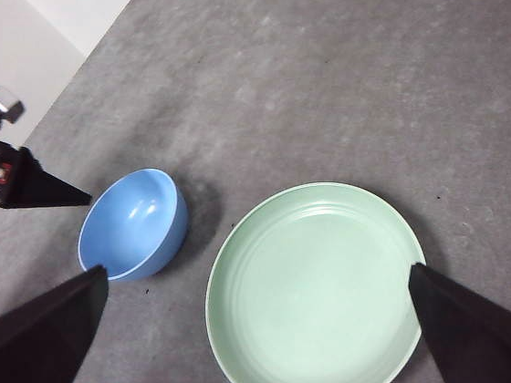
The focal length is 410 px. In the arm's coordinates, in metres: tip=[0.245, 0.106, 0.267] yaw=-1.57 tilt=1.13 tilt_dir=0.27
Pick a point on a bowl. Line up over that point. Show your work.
Bowl: pixel (132, 224)
Where the gripper would land: below the picture
Error right in the picture ≈ -0.292 m
Error up in the picture ≈ 0.224 m
Picture right, in the arm's axes = (cos(yaw), sin(yaw)) = (cos(-1.57), sin(-1.57)) = (0.001, -1.000)
Picture up, in the arm's axes = (-sin(yaw), cos(yaw)) = (1.000, 0.001)
Move = error right × picture right + error up × picture up = -0.292 × (0.001, -1.000) + 0.224 × (1.000, 0.001) = (0.224, 0.292) m
Target = tip + move = (0.245, 0.106) + (0.224, 0.292) = (0.469, 0.398) m
Length of the move = √(0.224² + 0.292²) = 0.368 m
Lined up already (within 0.02 m)? 0.368 ≥ 0.02, so no
